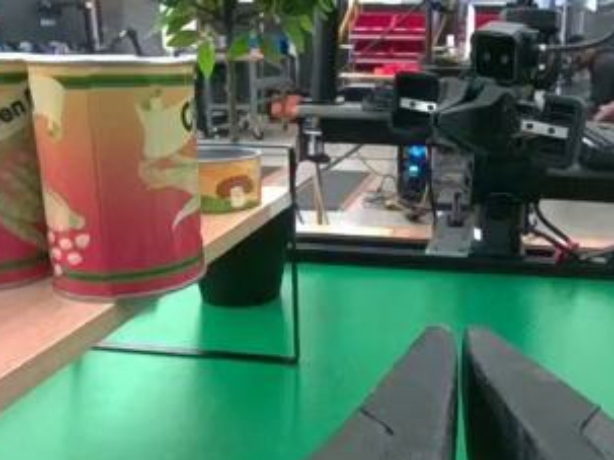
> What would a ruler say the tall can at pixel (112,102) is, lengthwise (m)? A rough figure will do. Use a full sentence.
The length of the tall can at pixel (112,102) is about 0.09 metres.
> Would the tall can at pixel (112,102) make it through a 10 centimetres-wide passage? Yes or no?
yes
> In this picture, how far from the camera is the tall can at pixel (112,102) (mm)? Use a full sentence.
Relative to the camera, the tall can at pixel (112,102) sits at a depth of 254 millimetres.
